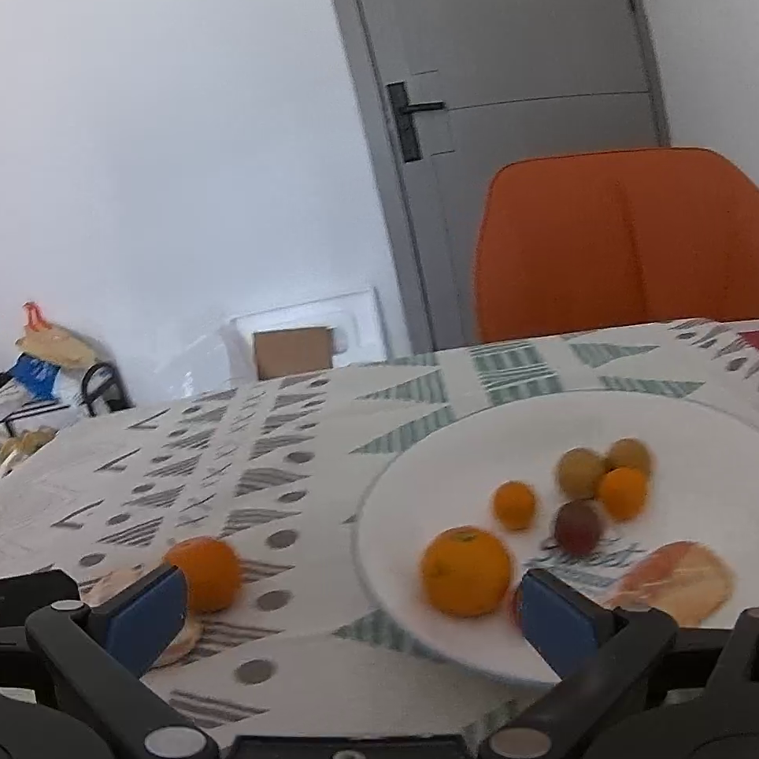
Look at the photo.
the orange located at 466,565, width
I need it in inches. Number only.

1.4

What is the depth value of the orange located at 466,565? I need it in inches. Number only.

8.7

